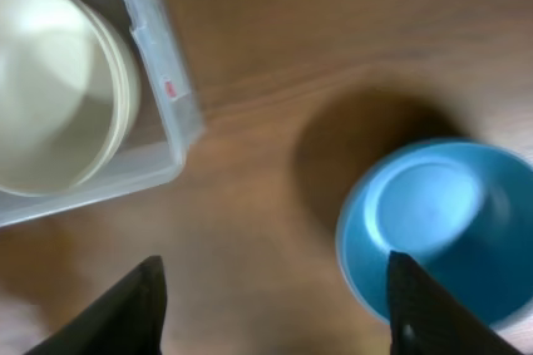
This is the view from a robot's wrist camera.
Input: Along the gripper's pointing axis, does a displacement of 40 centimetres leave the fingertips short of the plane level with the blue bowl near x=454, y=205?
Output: no
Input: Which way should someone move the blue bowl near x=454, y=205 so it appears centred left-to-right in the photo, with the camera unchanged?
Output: left
